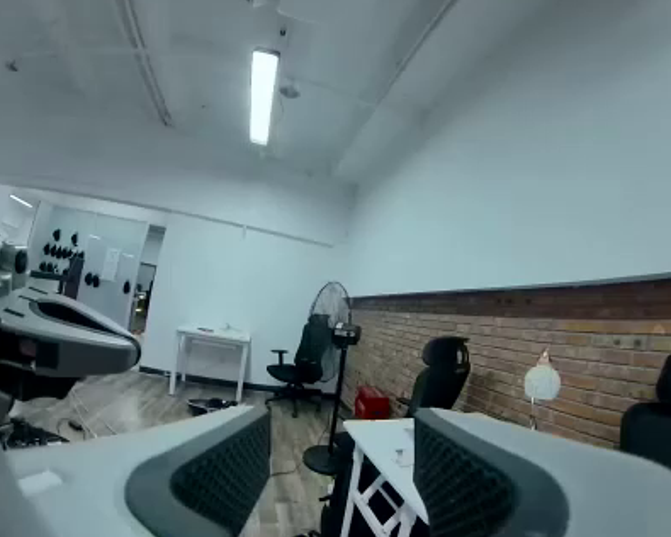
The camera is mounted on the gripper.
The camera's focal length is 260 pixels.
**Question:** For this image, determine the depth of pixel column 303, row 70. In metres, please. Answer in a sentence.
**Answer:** From where the picture was taken, pixel column 303, row 70 is about 1.98 metres away.

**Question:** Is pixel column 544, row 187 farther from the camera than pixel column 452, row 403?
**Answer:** no

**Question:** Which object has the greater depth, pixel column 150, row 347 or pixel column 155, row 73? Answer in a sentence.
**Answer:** Of pixel column 150, row 347 and pixel column 155, row 73, the camera is farther from pixel column 150, row 347.

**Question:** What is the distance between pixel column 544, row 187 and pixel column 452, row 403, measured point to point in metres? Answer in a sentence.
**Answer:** Taking depth into account, pixel column 544, row 187 and pixel column 452, row 403 are 1.23 metres apart.

